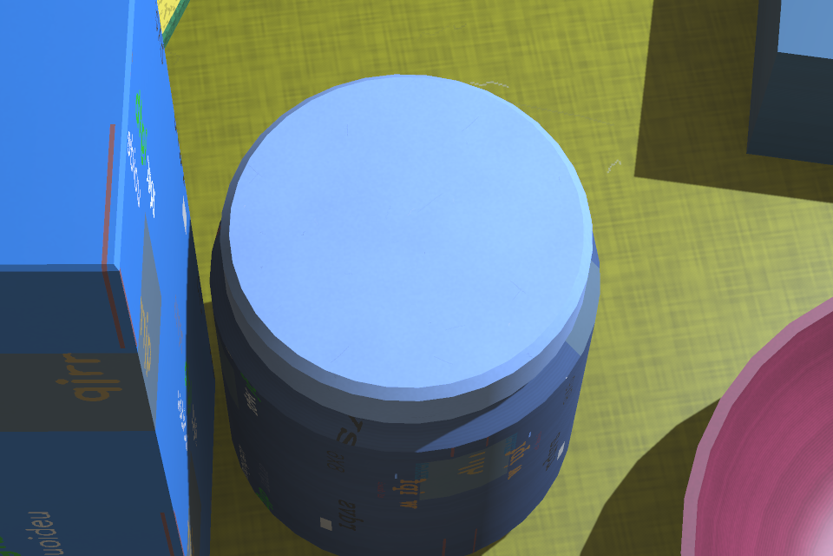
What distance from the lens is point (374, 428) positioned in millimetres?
428

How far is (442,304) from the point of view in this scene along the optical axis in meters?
0.423

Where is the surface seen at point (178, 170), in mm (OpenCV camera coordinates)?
(-47, -21, 417)

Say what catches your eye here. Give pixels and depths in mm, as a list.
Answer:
- jar [403,315]: 422 mm

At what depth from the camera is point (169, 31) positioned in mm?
561

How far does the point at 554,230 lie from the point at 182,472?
9.0 cm

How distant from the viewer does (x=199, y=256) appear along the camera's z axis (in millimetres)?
534

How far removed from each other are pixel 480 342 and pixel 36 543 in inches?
3.82

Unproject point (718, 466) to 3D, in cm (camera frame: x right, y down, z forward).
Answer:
(6.9, 4.3, 47.7)

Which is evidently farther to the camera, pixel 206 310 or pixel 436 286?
pixel 206 310

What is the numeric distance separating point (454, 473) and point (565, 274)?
1.97 inches

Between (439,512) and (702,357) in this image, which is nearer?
(439,512)

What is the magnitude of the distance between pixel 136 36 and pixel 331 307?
0.097 metres

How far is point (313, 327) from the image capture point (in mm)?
420

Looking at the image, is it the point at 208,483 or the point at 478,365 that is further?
the point at 208,483

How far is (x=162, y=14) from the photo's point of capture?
1.806 feet

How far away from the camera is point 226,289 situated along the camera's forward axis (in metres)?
0.435

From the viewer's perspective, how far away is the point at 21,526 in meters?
0.409
